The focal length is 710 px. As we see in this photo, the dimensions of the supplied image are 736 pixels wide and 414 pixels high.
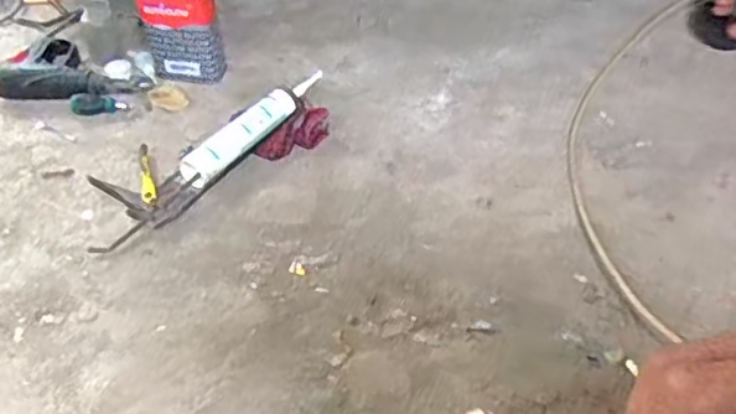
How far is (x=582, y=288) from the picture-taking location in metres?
0.901

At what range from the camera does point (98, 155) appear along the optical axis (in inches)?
41.82

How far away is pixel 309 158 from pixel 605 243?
0.441m

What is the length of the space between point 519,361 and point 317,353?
0.766ft

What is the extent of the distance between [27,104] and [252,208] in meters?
0.452

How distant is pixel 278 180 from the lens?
1.036 meters

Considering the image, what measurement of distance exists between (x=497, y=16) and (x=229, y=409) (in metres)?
0.966

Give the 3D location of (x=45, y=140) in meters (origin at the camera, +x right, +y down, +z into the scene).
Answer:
(-0.494, -0.102, 1.083)

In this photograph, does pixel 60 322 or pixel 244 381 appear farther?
pixel 60 322

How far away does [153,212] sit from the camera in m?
0.971

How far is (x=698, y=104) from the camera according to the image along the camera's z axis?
1.132m

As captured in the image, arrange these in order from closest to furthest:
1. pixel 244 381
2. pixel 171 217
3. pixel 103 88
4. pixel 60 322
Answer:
pixel 244 381, pixel 60 322, pixel 171 217, pixel 103 88

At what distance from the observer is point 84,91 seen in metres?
1.133

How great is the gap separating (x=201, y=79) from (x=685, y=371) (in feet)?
3.578

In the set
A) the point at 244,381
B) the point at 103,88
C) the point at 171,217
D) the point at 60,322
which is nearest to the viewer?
the point at 244,381

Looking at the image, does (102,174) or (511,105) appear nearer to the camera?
(102,174)

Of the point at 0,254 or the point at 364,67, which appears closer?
the point at 0,254

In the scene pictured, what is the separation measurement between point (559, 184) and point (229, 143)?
48.2cm

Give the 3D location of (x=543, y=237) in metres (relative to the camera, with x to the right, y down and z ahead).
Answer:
(0.239, 0.041, 0.962)

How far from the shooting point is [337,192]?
1.021 metres

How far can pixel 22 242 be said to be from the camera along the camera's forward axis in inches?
37.01

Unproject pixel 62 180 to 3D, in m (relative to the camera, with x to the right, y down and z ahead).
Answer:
(-0.445, -0.039, 1.029)

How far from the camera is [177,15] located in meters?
1.119
